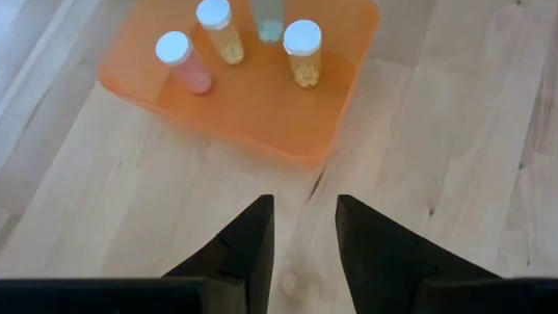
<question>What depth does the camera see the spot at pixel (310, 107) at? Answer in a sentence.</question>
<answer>It's about 29.5 cm away.</answer>
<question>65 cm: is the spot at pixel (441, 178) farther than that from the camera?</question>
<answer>no</answer>
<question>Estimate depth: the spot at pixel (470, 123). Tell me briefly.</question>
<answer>27.3 cm or so.</answer>
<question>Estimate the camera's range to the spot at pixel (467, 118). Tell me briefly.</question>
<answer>Roughly 27.4 cm from the viewpoint.</answer>
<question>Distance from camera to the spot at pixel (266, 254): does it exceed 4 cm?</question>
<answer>yes</answer>
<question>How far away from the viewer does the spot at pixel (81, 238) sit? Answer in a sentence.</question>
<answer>It's roughly 29.1 cm from the lens.</answer>
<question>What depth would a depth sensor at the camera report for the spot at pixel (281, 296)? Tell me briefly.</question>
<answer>25.7 cm, roughly.</answer>
